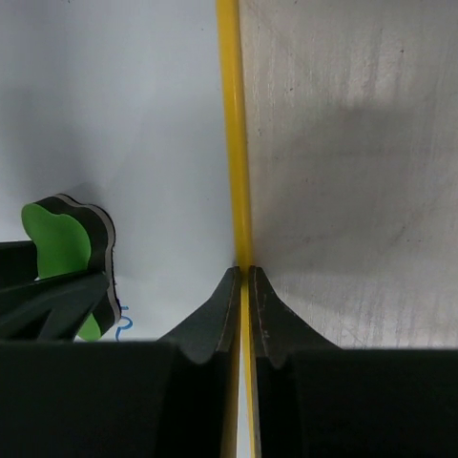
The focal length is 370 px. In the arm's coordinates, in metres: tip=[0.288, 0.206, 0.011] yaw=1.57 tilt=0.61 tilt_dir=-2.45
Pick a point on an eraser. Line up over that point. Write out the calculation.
Eraser: at (58, 239)
Where the gripper would land: (250, 271)
Offset right in the picture ~ -0.085 m
Offset up in the picture ~ 0.007 m
Picture right, in the arm's axes = (cos(yaw), sin(yaw)) = (cos(1.57), sin(1.57)) = (0.001, 1.000)
Picture up, in the arm's axes = (-sin(yaw), cos(yaw)) = (-1.000, 0.001)
Move = offset right * picture right + offset up * picture up = -0.085 * (0.001, 1.000) + 0.007 * (-1.000, 0.001) = (-0.007, -0.085) m
Goal = tip + move = (0.288, 0.206) + (-0.007, -0.085) = (0.281, 0.121) m
Distance to move = sqrt((-0.007)**2 + (-0.085)**2) = 0.085 m
Lined up before moving (within 0.02 m)? 0.085 >= 0.02, so no
